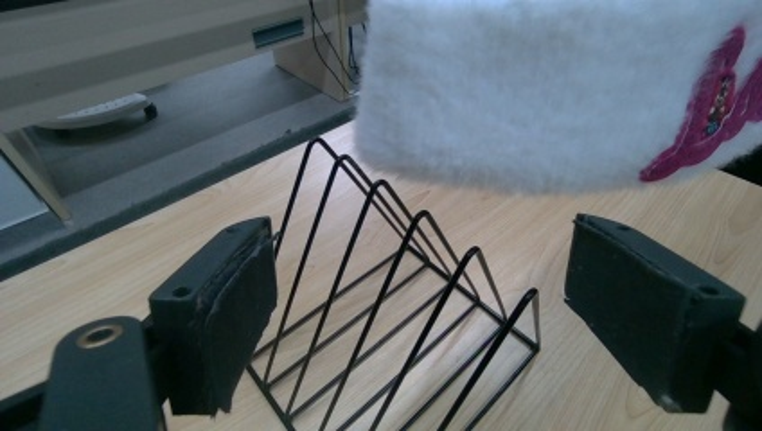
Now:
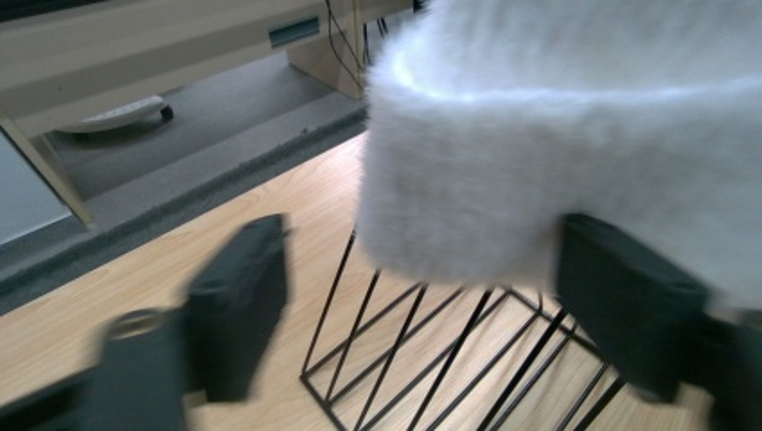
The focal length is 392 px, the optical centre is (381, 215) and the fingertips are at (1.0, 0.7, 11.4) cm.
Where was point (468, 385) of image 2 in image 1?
[400, 370]
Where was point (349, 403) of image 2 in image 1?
[287, 386]
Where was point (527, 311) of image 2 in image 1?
[467, 302]
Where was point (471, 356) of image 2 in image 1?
[408, 343]
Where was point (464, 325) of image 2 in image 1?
[407, 315]
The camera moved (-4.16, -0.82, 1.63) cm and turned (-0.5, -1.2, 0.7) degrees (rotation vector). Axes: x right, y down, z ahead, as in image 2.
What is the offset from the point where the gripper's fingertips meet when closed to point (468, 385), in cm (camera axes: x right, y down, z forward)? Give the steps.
Same point in image 1: (400, 370)
Lens distortion: small
Corrected for the turn = (400, 370) rotated by (0.5, 1.2, -0.7) degrees = (410, 366)
Shift in x = 410 - 468 = -58 px
Pixels from centre = 410 - 381 = 29 px
Depth = (focal length * move right - pixels from centre * move ahead) / shift = (392 * (-4.16) - 29 * 1.63) / (-58) = (-1630.72 - 47.27) / (-58) = -1677.99 / (-58) = 28.9 cm
Right of the camera = (x - centre x) * depth / focal length = (468 - 381) * 28.9 / 392 = 6.4 cm
Down from the camera = (y - centre y) * depth / focal length = (385 - 215) * 28.9 / 392 = 12.5 cm
From the fingertips = (right, down, depth) - fingertips = (6.4, 12.5, 28.9) - (1.0, 0.7, 11.4) = (5.4, 11.8, 17.5) cm
Between the fingers? no
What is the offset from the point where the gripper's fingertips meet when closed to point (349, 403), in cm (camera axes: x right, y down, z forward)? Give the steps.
Same point in image 1: (287, 386)
Lens distortion: small
Corrected for the turn = (287, 386) rotated by (0.5, 1.2, -0.7) degrees = (298, 382)
Shift in x = 298 - 349 = -51 px
Pixels from centre = 298 - 381 = -83 px
Depth = (focal length * move right - pixels from centre * move ahead) / shift = (392 * (-4.16) - (-83) * 1.63) / (-51) = (-1630.72 - (-135.29)) / (-51) = -1495.43 / (-51) = 29.3 cm
Right of the camera = (x - centre x) * depth / focal length = (349 - 381) * 29.3 / 392 = -2.4 cm
Down from the camera = (y - centre y) * depth / focal length = (403 - 215) * 29.3 / 392 = 14.1 cm
From the fingertips = (right, down, depth) - fingertips = (-2.4, 14.1, 29.3) - (1.0, 0.7, 11.4) = (-3.4, 13.4, 17.9) cm
Between the fingers? no
